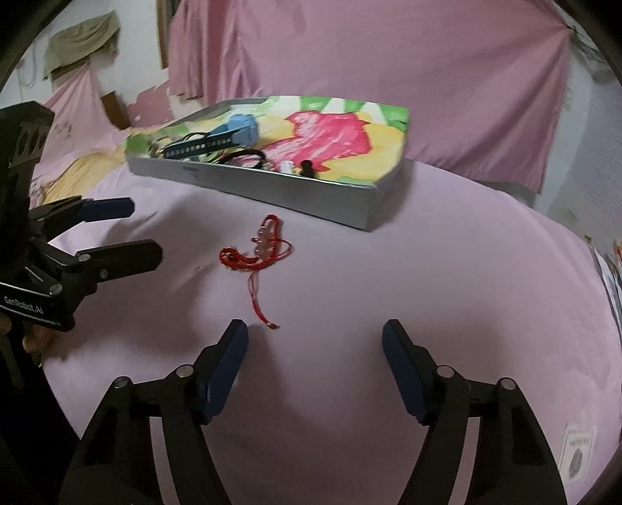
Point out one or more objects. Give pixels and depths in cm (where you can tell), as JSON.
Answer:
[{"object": "tray", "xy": [271, 186], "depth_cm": 17.0}, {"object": "small white card", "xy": [579, 450]}]

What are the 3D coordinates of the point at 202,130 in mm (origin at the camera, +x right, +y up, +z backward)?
(-185, 221, -328)

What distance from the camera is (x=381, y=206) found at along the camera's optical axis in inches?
7.48

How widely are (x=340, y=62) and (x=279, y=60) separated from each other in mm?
248

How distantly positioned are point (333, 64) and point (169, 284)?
96.8 centimetres

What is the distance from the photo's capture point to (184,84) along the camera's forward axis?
3.497 feet

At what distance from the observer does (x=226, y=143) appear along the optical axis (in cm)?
22.1

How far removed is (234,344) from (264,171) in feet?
0.39

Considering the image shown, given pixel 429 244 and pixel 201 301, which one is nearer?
pixel 201 301

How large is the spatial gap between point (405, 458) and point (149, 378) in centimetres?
14.1

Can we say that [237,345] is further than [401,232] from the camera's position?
No

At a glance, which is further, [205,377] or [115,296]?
[115,296]

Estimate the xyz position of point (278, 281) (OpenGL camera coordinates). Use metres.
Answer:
(-0.021, -0.012, -0.144)

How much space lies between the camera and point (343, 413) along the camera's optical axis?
95mm

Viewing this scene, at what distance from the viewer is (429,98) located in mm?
658

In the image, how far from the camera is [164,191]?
21.4 centimetres

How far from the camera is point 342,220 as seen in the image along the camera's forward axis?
169mm

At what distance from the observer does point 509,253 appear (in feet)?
0.51
